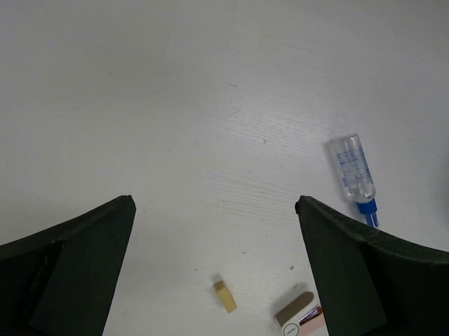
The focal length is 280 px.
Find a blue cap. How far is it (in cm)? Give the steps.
Location: (368, 208)
Opposite edges: (359, 209), (376, 205)
Span in the image = √((376 - 359)² + (209 - 205)²) = 17 px
Physical span ≈ 2.2 cm
Distance from the camera = focal length × physical span / span in the image = 280 × 2.2 / 17 = 36.2 cm
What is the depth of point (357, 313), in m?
0.086
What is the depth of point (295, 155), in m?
0.364
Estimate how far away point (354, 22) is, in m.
0.373
